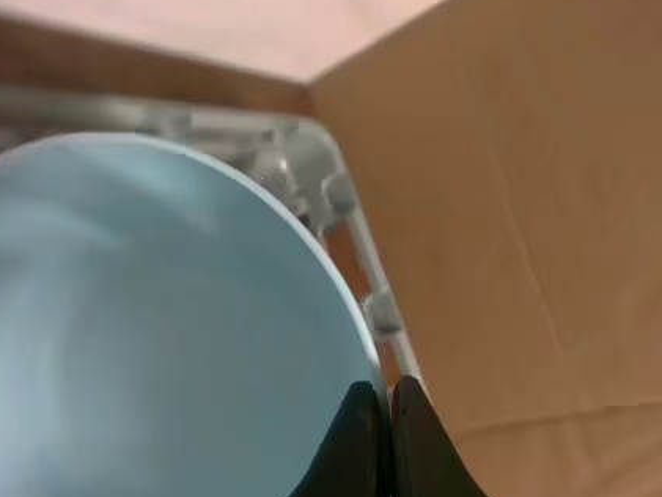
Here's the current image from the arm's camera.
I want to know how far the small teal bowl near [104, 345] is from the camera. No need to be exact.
Approx. 5in
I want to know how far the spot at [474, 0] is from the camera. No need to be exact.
Approx. 18in
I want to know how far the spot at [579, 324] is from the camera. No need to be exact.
Approx. 17in
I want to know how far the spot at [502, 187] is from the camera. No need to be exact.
Approx. 18in
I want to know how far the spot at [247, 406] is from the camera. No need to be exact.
Approx. 5in
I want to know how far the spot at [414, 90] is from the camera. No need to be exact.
Approx. 19in
